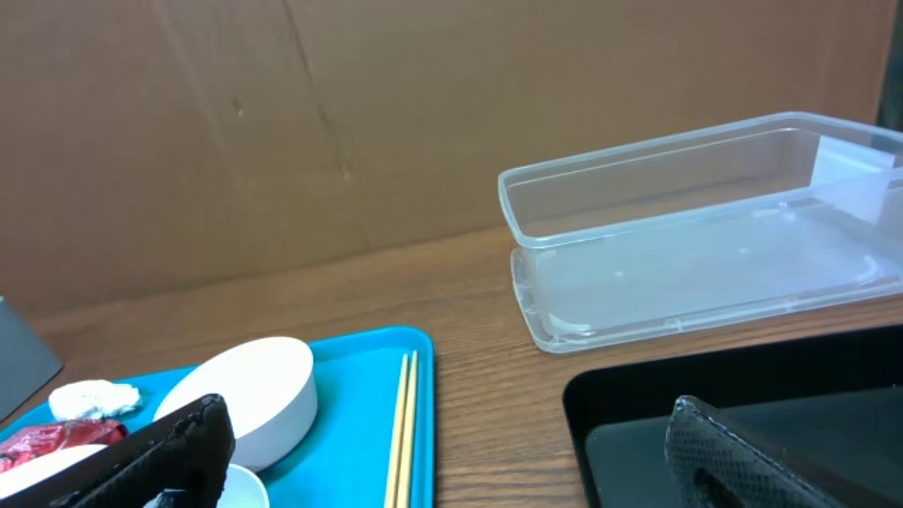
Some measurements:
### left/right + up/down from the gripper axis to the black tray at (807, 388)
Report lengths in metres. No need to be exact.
right by 0.23; down by 0.13

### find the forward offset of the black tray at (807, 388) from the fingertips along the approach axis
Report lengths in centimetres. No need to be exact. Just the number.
16

